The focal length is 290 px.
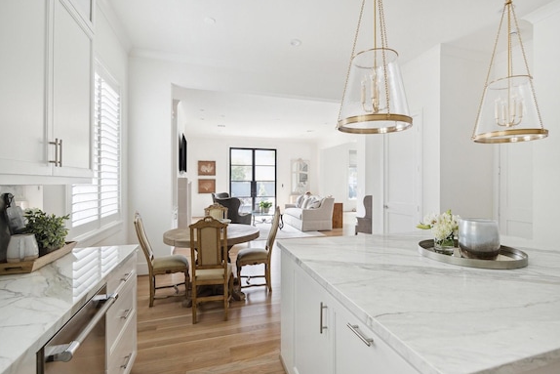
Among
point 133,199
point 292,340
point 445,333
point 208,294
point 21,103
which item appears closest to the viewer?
point 445,333

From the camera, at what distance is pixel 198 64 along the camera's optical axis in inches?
163

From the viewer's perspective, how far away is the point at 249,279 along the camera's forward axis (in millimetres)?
3757

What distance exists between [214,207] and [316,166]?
7872 mm

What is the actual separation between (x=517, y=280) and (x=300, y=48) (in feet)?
11.6

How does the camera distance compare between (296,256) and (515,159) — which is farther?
(515,159)

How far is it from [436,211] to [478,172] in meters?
0.87

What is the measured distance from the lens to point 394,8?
292 centimetres

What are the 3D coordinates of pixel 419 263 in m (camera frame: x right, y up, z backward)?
(0.70, -0.38, -1.42)

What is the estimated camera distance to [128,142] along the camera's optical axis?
3.85m

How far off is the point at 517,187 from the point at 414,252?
9.75 ft

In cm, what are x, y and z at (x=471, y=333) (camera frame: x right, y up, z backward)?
(52, -40, -76)

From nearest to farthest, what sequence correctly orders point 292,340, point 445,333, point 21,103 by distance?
point 445,333, point 21,103, point 292,340

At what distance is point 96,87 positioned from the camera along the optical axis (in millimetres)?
2857

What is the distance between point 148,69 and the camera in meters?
3.95

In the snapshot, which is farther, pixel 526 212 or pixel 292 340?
pixel 526 212

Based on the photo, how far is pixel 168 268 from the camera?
299cm

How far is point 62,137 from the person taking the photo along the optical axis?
1.54 m

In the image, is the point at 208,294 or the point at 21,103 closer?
the point at 21,103

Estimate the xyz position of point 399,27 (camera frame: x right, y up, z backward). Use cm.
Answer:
(137, 182, -328)

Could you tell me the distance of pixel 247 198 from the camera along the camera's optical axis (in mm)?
10974

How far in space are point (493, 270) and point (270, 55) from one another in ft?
12.0

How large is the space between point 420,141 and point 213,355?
3569 millimetres
